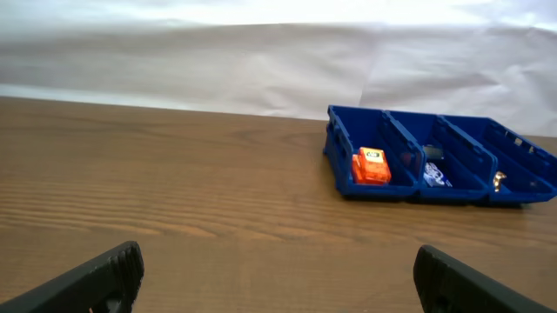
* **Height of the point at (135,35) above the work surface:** 5.7 in
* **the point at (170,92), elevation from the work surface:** 1.5 in
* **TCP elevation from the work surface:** 6.6 in
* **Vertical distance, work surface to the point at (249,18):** 7.6 in
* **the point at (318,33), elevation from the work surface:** 7.0 in
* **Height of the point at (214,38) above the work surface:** 6.0 in
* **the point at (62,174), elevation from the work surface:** 0.0 in
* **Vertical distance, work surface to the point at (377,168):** 1.7 in
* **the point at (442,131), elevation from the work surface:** 2.6 in
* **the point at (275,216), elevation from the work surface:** 0.0 in
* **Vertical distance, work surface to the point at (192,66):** 3.8 in
